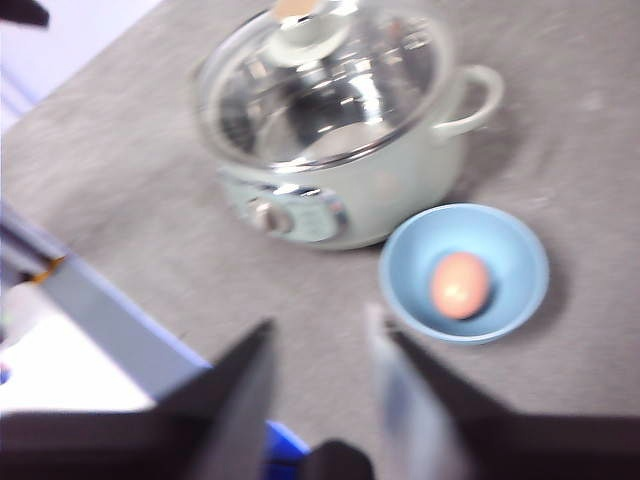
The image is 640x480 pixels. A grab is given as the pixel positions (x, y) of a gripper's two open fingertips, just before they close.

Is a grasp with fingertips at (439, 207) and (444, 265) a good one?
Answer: Yes

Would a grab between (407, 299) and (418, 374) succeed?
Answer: No

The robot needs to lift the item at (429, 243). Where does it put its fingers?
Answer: [[468, 283], [554, 284]]

